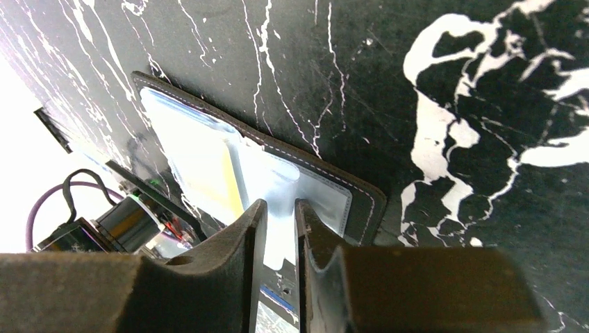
Sideways adjustment for the card holder at [362, 198]?
Options: left: 3.4cm | right: 3.4cm
right: 3.4cm
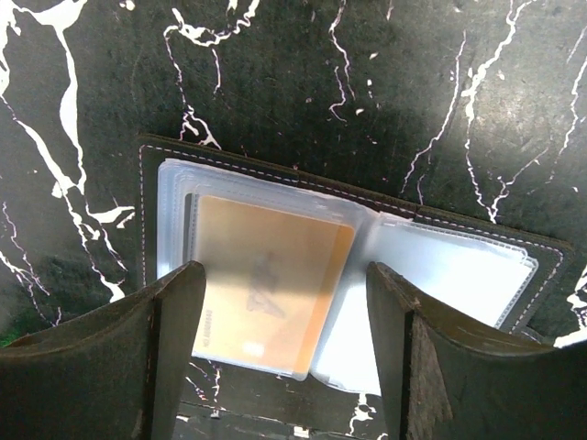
Sideways adjustment for the yellow card at [271, 252]?
left: 0.4cm
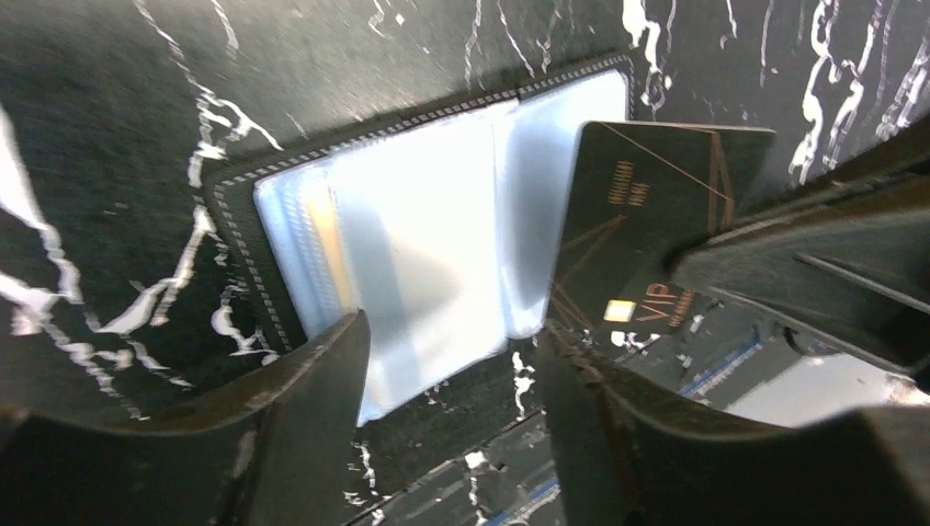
Sideways adjustment for the dark credit card at [664, 174]?
Options: right: 6.4cm | left: 6.4cm
right: 6.4cm
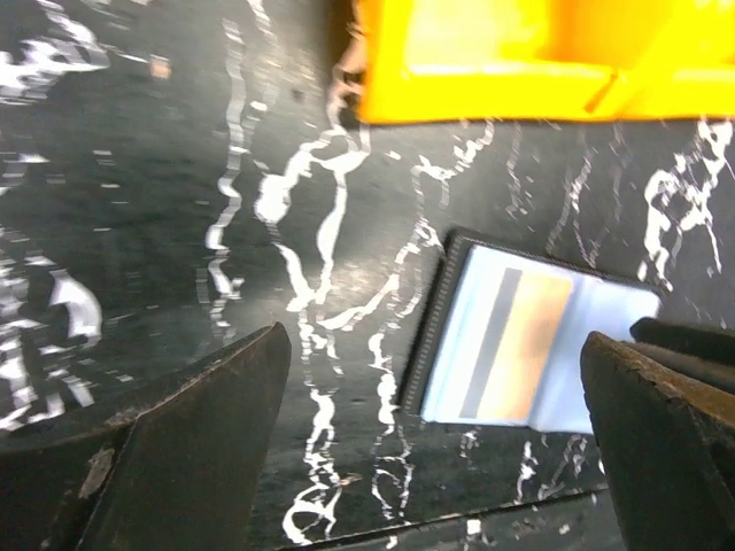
Sideways adjustment for the yellow bin tray at [645, 39]?
Options: right: 8.5cm | left: 8.5cm
right: 8.5cm
